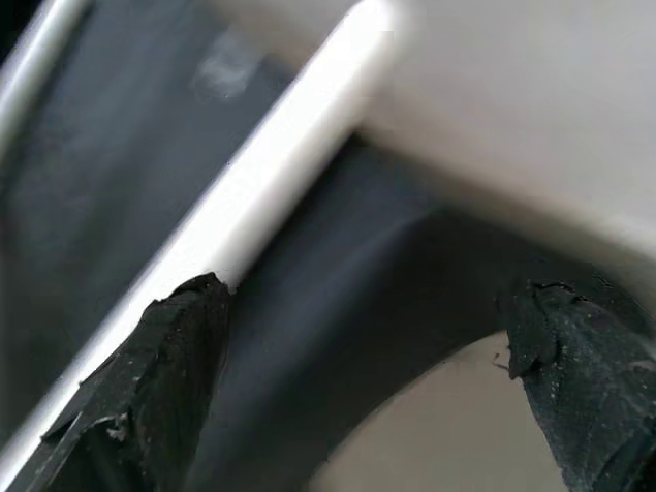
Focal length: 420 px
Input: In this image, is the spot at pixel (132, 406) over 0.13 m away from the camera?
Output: no
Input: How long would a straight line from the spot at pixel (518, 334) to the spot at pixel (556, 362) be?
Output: The real-world distance between the spot at pixel (518, 334) and the spot at pixel (556, 362) is approximately 0.010 m.
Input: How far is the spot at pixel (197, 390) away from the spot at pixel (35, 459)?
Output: The 3D distance between the spot at pixel (197, 390) and the spot at pixel (35, 459) comes to 0.028 m.
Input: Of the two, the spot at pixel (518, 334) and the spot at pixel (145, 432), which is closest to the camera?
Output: Between the spot at pixel (145, 432) and the spot at pixel (518, 334), the nearer to the camera turns out to be the spot at pixel (145, 432).
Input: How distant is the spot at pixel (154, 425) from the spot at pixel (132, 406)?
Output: distance from the spot at pixel (132, 406) to the spot at pixel (154, 425) is roughly 0.008 m
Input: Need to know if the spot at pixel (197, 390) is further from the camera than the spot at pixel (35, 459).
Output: yes
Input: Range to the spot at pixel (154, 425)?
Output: Measured from the camera, the spot at pixel (154, 425) is 0.067 m away.
